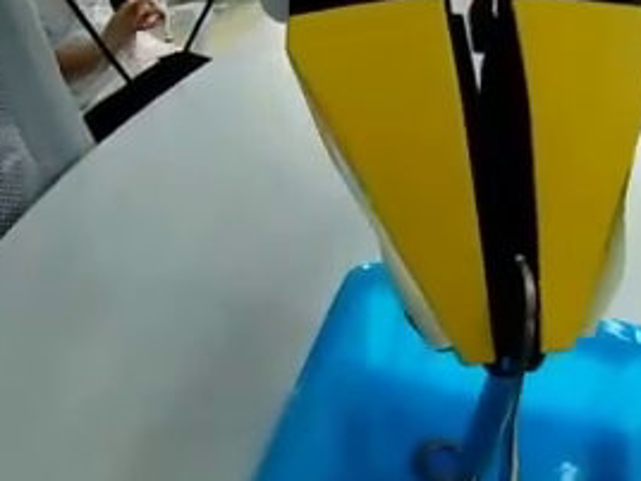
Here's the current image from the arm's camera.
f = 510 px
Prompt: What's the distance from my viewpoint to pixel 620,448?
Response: Around 14.9cm

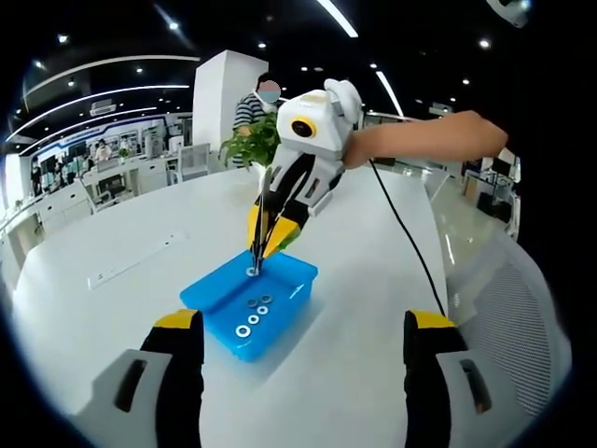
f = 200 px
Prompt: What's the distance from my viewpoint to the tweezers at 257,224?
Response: Around 20.4cm

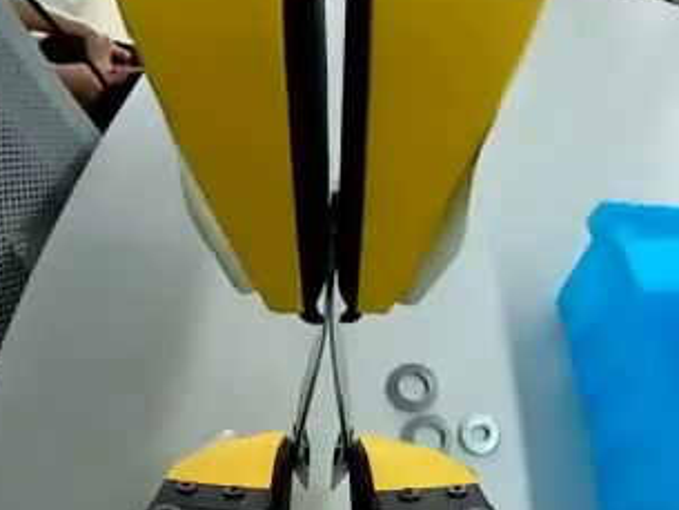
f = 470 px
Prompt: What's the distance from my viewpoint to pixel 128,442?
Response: Around 14.6cm

